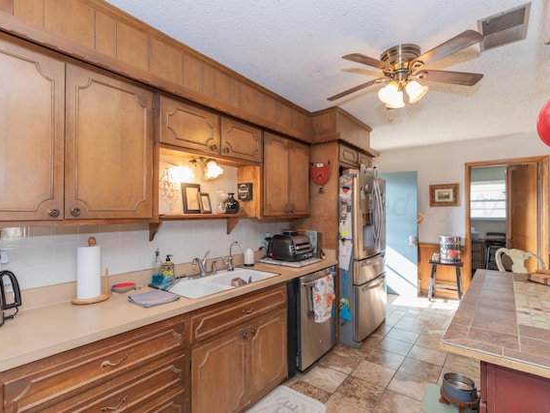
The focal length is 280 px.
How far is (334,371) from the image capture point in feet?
8.04

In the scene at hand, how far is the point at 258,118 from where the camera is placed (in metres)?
2.32

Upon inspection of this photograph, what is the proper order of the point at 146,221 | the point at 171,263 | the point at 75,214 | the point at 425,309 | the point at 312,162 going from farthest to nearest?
the point at 425,309, the point at 312,162, the point at 171,263, the point at 146,221, the point at 75,214

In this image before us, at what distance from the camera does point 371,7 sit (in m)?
1.47

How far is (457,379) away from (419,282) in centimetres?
309

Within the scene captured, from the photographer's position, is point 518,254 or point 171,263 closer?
point 171,263

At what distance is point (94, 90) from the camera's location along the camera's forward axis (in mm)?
1447

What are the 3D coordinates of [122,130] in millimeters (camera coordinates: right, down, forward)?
(-834, -417, 1550)

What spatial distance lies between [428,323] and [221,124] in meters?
3.36

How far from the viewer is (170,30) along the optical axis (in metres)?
1.70

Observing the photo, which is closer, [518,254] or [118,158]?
[118,158]

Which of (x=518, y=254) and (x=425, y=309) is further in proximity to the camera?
(x=425, y=309)

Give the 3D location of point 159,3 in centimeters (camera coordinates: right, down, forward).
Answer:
(-60, -106, 148)

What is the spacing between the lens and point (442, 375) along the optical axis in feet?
7.68

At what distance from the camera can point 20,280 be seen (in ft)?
4.84

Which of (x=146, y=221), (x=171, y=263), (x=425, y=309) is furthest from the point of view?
(x=425, y=309)

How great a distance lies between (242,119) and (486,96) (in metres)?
2.31

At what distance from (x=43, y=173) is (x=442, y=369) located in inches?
126

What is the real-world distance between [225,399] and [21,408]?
41.4 inches

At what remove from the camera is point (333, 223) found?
2913mm

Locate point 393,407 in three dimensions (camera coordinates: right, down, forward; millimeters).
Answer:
(855, 1446, 1997)

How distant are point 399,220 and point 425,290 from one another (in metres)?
1.28

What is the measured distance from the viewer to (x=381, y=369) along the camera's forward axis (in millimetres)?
2470
